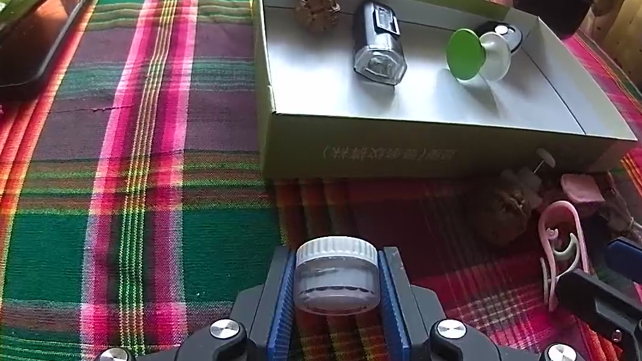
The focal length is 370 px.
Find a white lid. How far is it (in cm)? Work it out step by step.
Position in the image: (326, 245)
Endpoints: (297, 251), (376, 250)
Size in pixels = sqrt((376 - 297)^2 + (251 - 250)^2) = 79 px
True size ≈ 2.5 cm
Distance from the camera = focal length * true size / size in pixels = 370 * 2.5 / 79 = 11.7 cm
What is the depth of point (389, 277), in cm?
10.2
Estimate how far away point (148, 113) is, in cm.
15.4
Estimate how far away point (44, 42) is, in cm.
16.0
